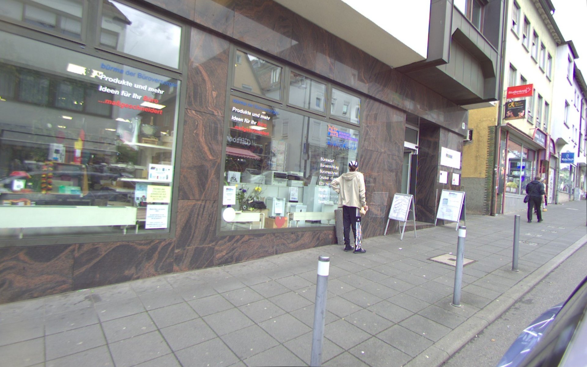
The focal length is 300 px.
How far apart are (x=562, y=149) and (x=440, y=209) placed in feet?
58.8

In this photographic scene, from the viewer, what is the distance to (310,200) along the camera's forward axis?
6844 mm

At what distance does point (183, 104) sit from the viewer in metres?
4.14

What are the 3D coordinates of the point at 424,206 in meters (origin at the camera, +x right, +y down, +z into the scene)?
(4.19, 0.80, 9.40)

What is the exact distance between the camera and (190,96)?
4158 mm

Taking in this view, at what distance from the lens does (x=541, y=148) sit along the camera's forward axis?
54.9ft

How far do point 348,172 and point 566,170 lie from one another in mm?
24999

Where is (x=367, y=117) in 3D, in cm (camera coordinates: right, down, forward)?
(175, -134, 675)

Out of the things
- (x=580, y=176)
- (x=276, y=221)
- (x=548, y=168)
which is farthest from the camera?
(x=580, y=176)

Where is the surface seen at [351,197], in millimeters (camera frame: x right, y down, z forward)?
(1178, 309, 5754)

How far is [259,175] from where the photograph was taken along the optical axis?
6.22m

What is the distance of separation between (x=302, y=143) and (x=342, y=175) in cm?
456

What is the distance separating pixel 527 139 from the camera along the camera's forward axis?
48.8 ft

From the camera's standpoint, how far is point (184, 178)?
13.7 feet

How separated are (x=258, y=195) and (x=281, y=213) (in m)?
0.61

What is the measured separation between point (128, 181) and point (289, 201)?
3142mm

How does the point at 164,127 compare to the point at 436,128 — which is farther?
the point at 436,128

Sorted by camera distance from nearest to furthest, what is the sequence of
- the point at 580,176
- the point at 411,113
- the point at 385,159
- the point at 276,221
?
1. the point at 276,221
2. the point at 385,159
3. the point at 411,113
4. the point at 580,176

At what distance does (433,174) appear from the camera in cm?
921

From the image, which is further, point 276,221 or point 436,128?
point 436,128

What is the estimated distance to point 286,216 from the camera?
5509mm

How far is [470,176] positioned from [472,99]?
4455mm

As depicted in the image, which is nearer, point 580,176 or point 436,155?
point 436,155
